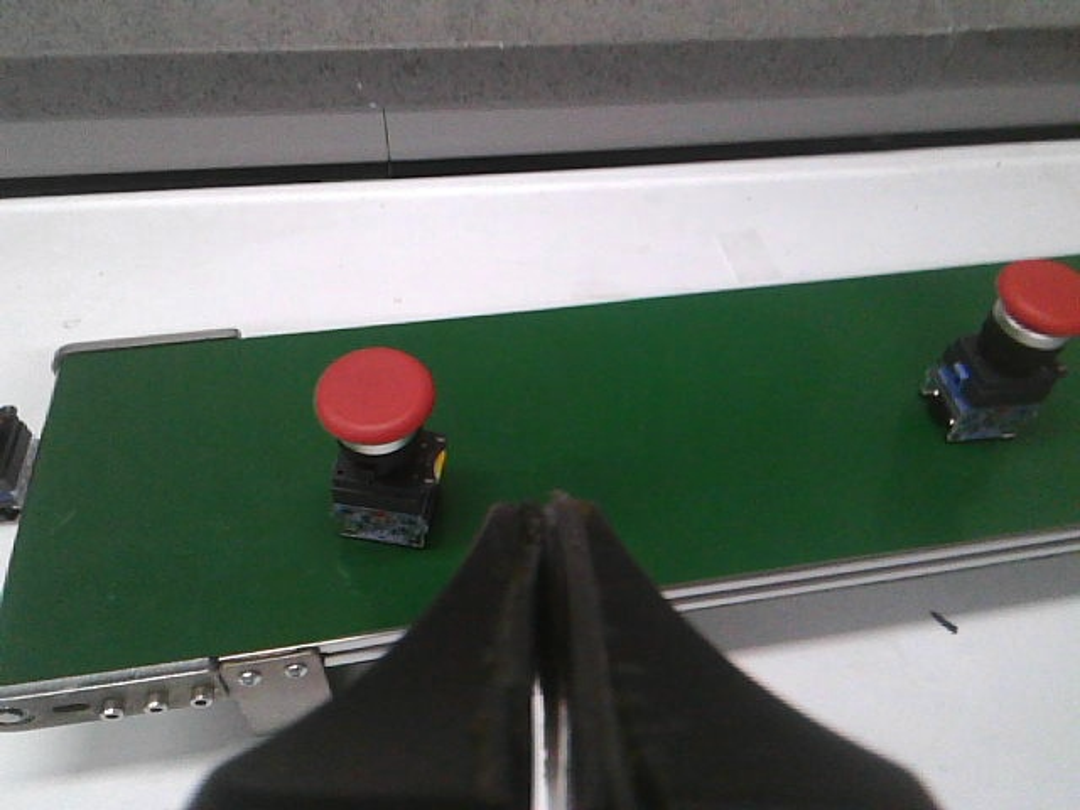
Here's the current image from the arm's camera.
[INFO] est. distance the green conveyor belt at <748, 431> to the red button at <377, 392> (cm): 17
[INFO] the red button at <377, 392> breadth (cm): 4
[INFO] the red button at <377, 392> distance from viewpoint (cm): 27
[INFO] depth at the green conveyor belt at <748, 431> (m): 0.36
